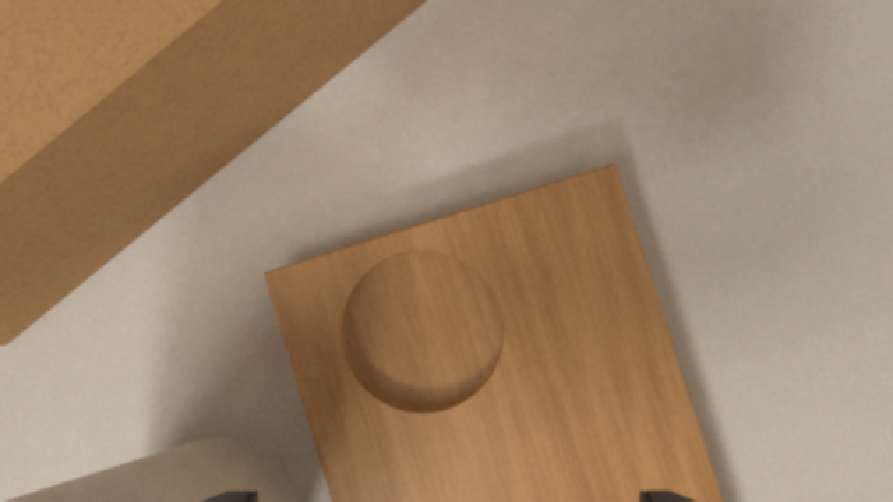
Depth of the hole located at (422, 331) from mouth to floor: 0.7 cm
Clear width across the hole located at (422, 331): 4.3 cm
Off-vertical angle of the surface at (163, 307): 90°
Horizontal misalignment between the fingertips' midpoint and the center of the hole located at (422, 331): 2.5 cm
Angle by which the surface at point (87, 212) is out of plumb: 0°
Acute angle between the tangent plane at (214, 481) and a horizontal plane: 84°
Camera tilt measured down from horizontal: 87°
